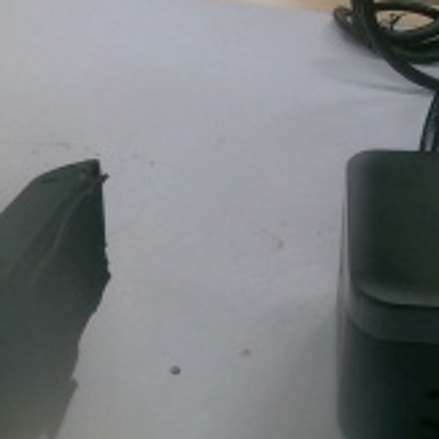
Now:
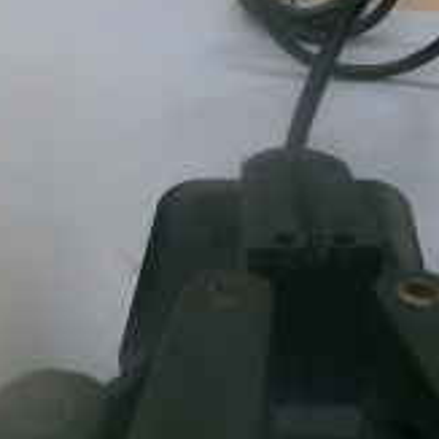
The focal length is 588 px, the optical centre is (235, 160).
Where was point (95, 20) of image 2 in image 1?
[201, 35]
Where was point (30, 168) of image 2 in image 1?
[165, 157]
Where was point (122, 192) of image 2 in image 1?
[255, 181]
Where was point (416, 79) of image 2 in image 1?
out of view
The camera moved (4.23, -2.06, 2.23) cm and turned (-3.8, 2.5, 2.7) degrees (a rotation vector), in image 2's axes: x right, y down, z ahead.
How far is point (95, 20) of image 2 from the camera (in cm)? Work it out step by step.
In image 1: (201, 35)
Lens distortion: small
With the camera's turn undone = (201, 35) rotated by (3.8, -2.5, -2.7) degrees = (167, -5)
Parallax in x = 167 - 95 = 72 px
Pixels from centre = 167 - 235 = -68 px
Depth = (focal length * move right - pixels from centre * move ahead) / parallax = (588 * 4.23 - (-68) * 2.23) / 72 = (2487.24 - (-151.64)) / 72 = 2638.88 / 72 = 36.7 cm
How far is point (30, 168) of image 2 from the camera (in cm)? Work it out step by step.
In image 1: (165, 157)
Lens distortion: small
With the camera's turn undone = (165, 157) rotated by (3.8, -2.5, -2.7) degrees = (138, 122)
Parallax in x = 138 - 30 = 108 px
Pixels from centre = 138 - 235 = -97 px
Depth = (focal length * move right - pixels from centre * move ahead) / parallax = (588 * 4.23 - (-97) * 2.23) / 108 = (2487.24 - (-216.31)) / 108 = 2703.55 / 108 = 25.0 cm
